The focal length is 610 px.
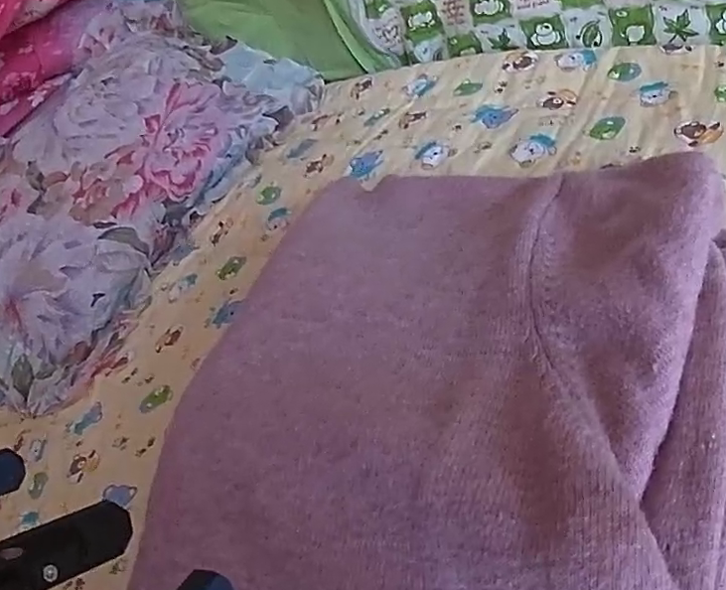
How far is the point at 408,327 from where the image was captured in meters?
0.245

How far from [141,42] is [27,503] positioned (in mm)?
496

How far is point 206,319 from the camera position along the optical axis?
17.76 inches

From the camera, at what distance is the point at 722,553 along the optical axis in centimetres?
13.3

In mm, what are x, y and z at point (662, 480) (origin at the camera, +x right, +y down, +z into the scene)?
(85, 51, 153)

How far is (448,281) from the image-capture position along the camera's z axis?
26.4 centimetres

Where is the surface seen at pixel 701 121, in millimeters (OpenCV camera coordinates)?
(199, -115, 324)

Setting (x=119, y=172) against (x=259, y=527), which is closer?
(x=259, y=527)

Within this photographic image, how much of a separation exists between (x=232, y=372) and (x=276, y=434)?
0.172 ft

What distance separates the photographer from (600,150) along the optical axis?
35.2 cm

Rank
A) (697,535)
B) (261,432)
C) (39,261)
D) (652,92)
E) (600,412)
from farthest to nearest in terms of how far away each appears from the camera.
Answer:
(39,261), (652,92), (261,432), (600,412), (697,535)

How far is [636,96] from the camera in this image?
1.236ft

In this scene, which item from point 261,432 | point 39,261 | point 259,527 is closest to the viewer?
point 259,527

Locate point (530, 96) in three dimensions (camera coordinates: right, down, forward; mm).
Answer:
(120, -155, 439)

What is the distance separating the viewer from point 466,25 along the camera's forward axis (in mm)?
508

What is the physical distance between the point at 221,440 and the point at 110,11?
1.999ft

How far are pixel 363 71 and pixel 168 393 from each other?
1.286ft

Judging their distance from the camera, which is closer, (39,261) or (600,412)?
(600,412)

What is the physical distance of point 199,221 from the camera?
58.3cm

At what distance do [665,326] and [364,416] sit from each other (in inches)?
4.05

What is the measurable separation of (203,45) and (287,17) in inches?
4.19

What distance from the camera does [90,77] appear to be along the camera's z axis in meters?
0.600
